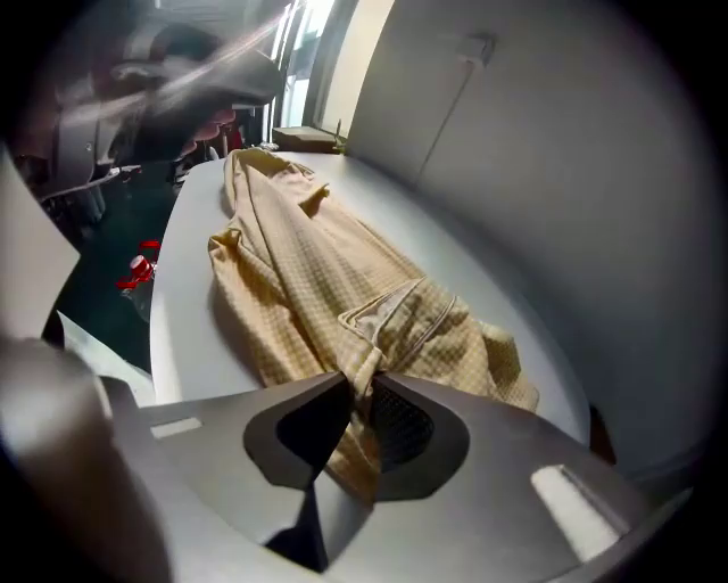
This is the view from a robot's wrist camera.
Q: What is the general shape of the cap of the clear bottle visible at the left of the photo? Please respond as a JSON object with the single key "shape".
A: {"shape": "round"}
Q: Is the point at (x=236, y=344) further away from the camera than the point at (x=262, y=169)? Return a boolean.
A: False
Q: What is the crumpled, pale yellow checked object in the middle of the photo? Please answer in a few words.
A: A piece of checked fabric, possibly a garment
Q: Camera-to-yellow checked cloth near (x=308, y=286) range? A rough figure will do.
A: 156 mm
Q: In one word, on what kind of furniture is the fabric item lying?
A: Table
